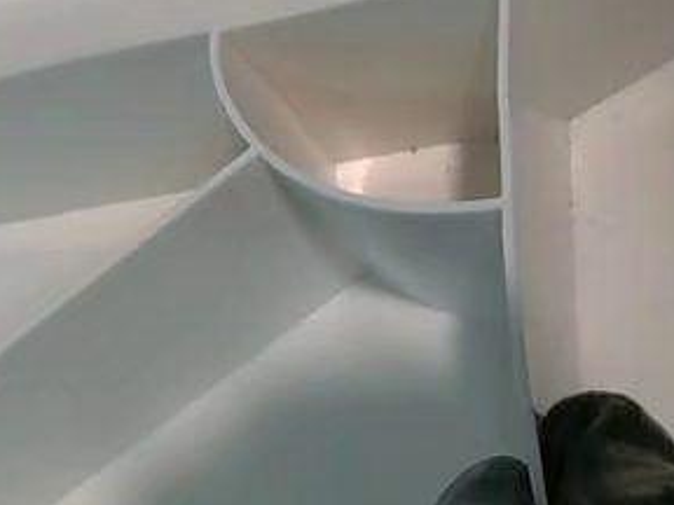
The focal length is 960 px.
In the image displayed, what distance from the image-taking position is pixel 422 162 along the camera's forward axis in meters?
0.151

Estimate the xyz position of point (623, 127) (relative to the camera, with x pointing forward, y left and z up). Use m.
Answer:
(0.136, -0.041, 0.018)

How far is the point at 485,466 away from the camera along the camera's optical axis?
8.6cm

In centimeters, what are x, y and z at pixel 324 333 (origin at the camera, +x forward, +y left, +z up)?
(15.1, 0.2, -1.3)

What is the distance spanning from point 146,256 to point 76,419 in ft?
0.102

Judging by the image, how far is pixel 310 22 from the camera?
14.0 centimetres

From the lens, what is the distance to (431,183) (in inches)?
5.83

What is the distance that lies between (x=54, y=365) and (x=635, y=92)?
94 mm

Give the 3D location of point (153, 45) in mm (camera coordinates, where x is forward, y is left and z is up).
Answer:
(153, 28, 31)

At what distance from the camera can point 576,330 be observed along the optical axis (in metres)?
0.125

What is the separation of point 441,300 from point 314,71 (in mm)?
39

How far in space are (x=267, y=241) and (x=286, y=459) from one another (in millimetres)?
33

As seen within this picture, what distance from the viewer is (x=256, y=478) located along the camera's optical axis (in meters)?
0.145

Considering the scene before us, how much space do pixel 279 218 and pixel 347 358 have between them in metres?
0.024

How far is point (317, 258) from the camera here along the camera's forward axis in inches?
5.76

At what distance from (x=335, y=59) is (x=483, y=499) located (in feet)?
0.277

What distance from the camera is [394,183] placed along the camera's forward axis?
0.151 meters

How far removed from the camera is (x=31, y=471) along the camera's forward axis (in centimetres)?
15.5
